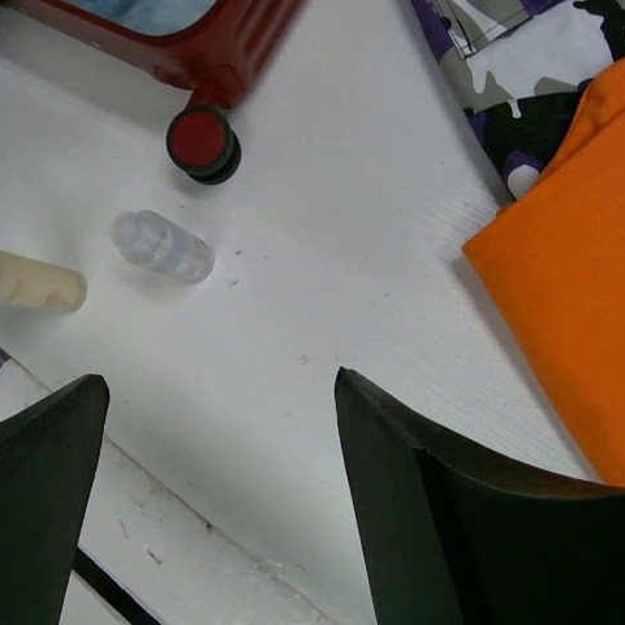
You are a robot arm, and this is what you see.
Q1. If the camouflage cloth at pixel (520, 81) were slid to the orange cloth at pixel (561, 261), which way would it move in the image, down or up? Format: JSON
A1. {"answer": "down"}

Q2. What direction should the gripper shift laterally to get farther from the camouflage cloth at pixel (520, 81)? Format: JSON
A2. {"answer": "left"}

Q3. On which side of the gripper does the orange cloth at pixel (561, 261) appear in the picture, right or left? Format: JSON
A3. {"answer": "right"}

